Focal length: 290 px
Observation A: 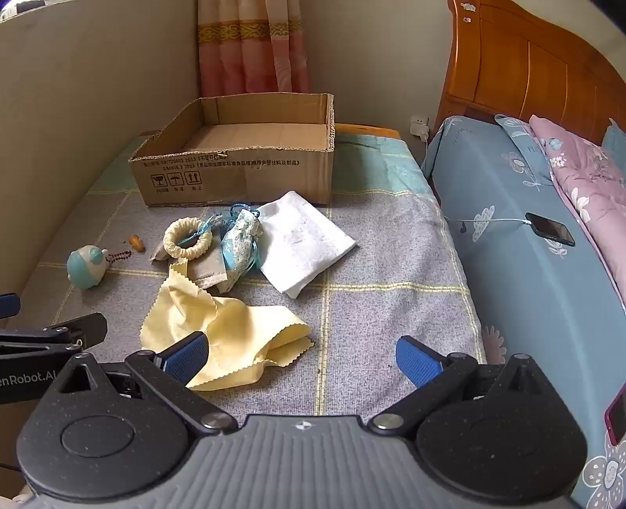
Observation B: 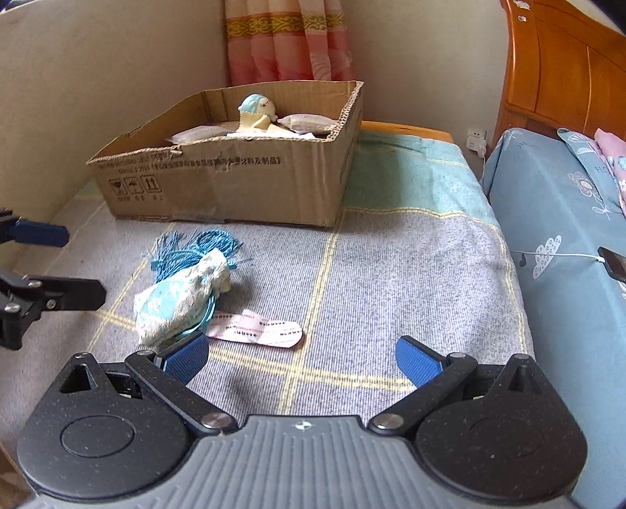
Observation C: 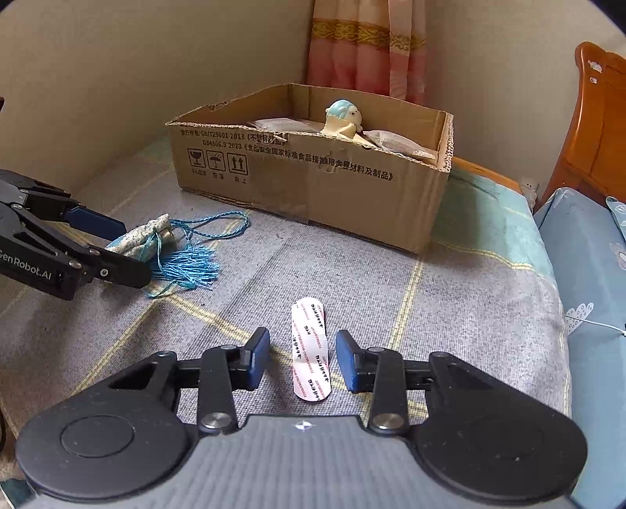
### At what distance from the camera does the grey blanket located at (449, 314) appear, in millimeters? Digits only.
181

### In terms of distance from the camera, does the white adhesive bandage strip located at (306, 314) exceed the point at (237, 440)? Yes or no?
Yes.

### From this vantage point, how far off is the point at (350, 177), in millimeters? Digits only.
194

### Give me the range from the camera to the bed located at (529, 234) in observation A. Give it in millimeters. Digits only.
504

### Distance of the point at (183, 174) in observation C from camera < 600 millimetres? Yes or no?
Yes.

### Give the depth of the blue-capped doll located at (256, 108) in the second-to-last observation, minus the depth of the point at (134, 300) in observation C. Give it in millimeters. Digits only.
163

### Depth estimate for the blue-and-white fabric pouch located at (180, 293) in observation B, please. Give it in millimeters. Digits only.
166

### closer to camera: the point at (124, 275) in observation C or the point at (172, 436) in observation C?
point at (172, 436) in observation C

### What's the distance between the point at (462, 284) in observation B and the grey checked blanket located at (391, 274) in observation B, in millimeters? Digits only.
51

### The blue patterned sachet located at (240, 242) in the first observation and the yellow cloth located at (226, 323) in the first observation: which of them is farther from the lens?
blue patterned sachet

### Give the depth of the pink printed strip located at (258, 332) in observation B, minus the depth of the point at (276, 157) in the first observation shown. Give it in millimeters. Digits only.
-124

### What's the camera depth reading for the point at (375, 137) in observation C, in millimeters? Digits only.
331

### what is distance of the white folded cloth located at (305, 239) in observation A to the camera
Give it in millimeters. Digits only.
283

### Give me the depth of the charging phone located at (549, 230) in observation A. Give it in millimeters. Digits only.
503

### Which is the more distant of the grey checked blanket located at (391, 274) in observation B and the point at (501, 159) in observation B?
point at (501, 159) in observation B

